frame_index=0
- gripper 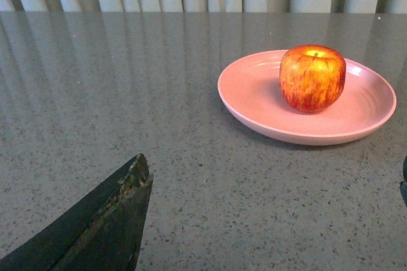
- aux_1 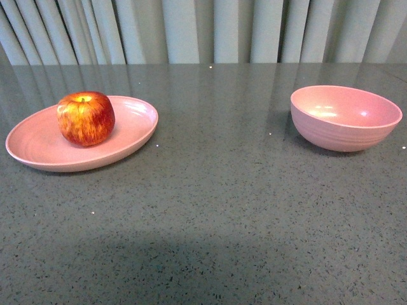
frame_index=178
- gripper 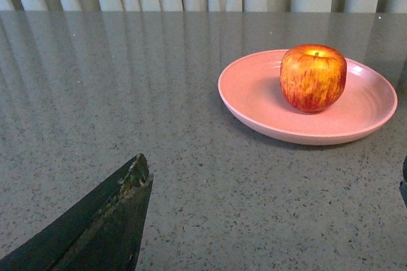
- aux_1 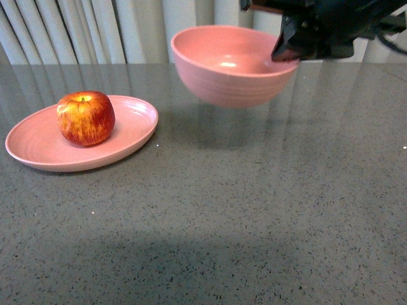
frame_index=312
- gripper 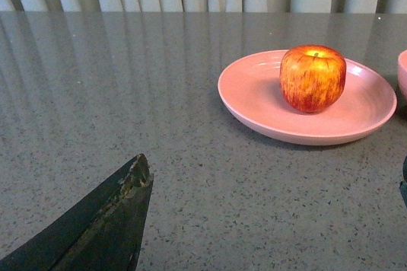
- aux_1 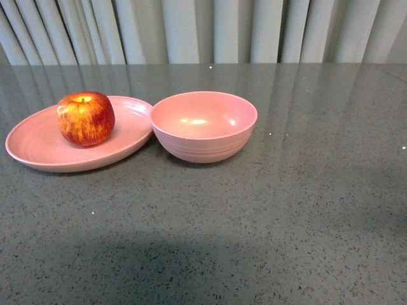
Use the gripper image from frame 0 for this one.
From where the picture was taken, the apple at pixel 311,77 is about 11.5 in away.
